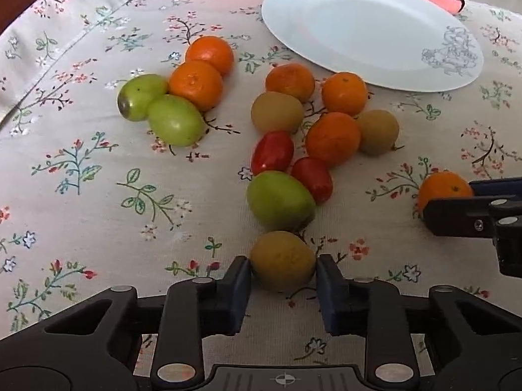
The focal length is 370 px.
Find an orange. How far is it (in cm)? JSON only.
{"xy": [334, 137], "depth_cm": 20.1}
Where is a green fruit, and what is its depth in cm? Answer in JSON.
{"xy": [278, 200], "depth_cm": 17.4}
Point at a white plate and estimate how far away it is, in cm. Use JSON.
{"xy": [378, 31], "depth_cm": 31.8}
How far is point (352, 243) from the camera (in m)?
0.188
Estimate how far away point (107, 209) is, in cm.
18.4
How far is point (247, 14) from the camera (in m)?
0.324
